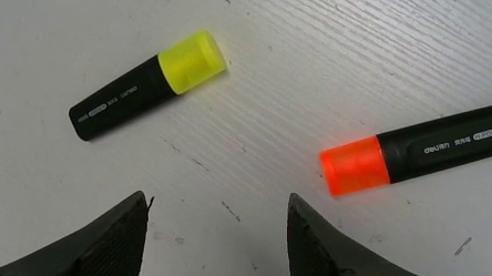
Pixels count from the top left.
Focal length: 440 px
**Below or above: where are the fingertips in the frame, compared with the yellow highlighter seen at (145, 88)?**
The fingertips appear below the yellow highlighter seen at (145, 88) in the frame.

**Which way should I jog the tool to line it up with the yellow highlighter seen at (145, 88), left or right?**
Left!

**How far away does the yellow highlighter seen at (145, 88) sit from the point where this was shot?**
Approximately 25.4 cm.

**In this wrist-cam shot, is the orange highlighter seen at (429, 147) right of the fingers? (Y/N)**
Y

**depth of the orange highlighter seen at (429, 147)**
I'd say 22.0 cm.

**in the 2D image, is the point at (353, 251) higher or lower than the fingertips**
The point at (353, 251) is lower in the 2D image.

